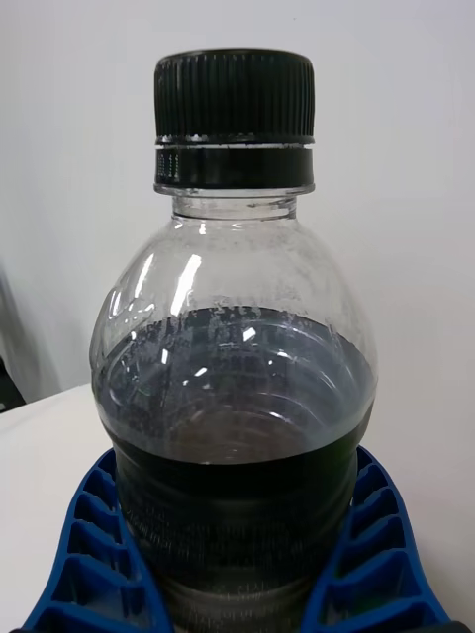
i need the depth for the spot at pixel (x=453, y=171)
Answer in millimetres.
255
please estimate depth for the spot at pixel (x=23, y=615)
Answer in millimetres.
447
depth from camera for the spot at pixel (x=448, y=330)
Answer in millimetres.
287
Say the depth of the spot at pixel (x=411, y=16). Answer in millimetres.
250
checking depth order, the spot at pixel (x=50, y=533) or the spot at pixel (x=423, y=134) nearer the camera?
spot at pixel (x=423, y=134)
